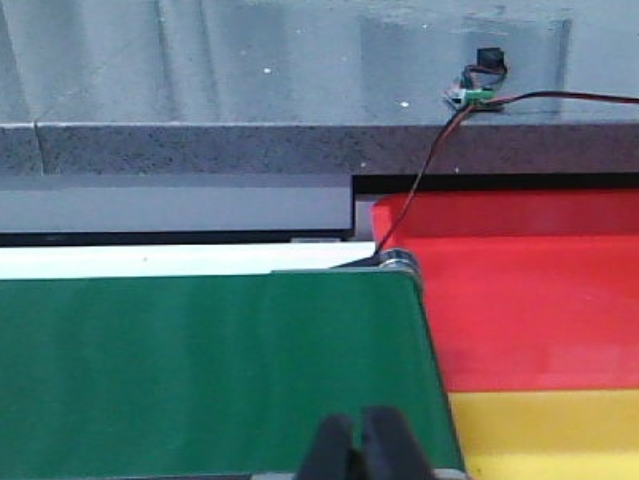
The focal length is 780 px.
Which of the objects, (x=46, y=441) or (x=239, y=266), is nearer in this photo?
(x=46, y=441)

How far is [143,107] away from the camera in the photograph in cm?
59.2

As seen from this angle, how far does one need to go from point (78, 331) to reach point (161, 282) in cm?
5.2

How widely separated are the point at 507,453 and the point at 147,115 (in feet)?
1.16

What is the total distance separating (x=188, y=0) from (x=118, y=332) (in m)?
0.79

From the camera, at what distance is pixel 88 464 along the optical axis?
0.917ft

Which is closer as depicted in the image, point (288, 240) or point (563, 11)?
point (288, 240)

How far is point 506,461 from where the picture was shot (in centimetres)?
37.0

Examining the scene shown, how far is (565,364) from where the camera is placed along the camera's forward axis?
17.70 inches

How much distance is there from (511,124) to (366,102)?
0.378ft

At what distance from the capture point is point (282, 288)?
0.39 metres

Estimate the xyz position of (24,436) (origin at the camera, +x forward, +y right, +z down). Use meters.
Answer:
(0.295, -0.109, 0.073)

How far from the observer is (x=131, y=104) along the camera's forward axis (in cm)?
60.1

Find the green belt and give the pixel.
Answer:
[120,374]

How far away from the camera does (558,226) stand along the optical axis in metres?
0.59

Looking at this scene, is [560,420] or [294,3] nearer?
[560,420]

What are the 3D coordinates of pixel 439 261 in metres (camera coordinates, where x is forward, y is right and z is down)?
(0.569, 0.088, 0.016)

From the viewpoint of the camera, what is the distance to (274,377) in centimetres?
32.3

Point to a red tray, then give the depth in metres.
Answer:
[612, 301], 0.513 metres
